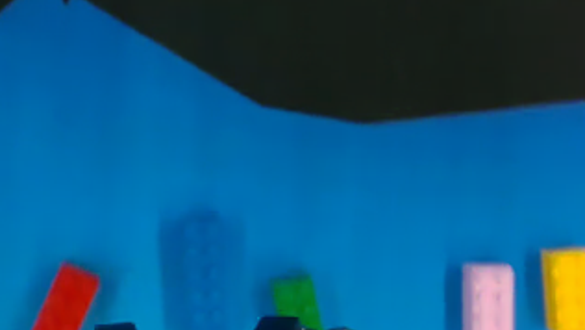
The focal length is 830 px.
Judging by eye, the spot at pixel (43,80) is 31.4 centimetres from the camera.
Looking through the camera, the spot at pixel (124,65) is about 32.0 centimetres away.
In camera coordinates, the spot at pixel (447,253) has a depth of 34.6 centimetres.
